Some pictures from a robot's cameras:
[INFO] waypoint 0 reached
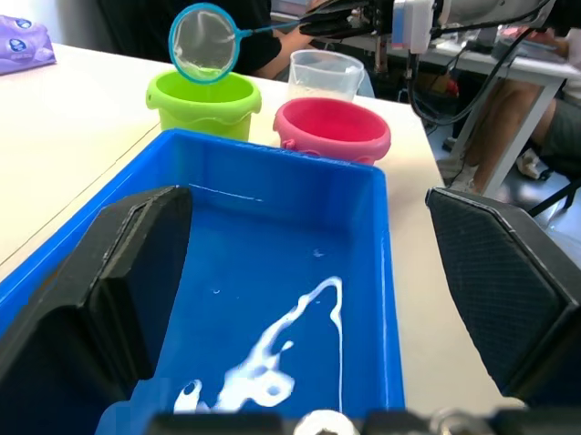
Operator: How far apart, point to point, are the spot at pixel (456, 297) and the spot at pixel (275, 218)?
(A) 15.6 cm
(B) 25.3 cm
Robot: B
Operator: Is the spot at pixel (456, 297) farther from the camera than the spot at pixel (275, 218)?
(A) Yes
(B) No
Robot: B
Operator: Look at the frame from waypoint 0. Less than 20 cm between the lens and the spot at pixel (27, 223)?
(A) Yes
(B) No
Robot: B
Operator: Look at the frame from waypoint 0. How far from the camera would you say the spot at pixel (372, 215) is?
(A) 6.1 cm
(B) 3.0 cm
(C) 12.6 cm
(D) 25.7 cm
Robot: D
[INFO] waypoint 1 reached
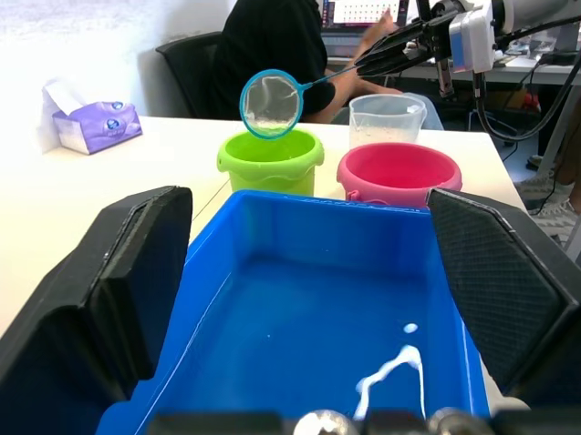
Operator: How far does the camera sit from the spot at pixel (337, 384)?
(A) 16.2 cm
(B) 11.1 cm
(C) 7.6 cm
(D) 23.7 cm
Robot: D
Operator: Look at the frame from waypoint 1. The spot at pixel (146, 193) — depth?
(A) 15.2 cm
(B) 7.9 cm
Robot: B
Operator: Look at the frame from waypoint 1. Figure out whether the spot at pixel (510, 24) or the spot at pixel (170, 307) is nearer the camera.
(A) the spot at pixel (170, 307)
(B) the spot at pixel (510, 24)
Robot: A
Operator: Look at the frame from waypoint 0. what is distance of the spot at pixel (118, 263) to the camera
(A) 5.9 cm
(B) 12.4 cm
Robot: A
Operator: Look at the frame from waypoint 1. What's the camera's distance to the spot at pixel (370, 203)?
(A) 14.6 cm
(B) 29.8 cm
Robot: B
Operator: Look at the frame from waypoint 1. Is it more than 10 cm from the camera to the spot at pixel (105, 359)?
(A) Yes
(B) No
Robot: B
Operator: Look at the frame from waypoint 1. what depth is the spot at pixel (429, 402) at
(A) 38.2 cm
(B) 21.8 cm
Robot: B
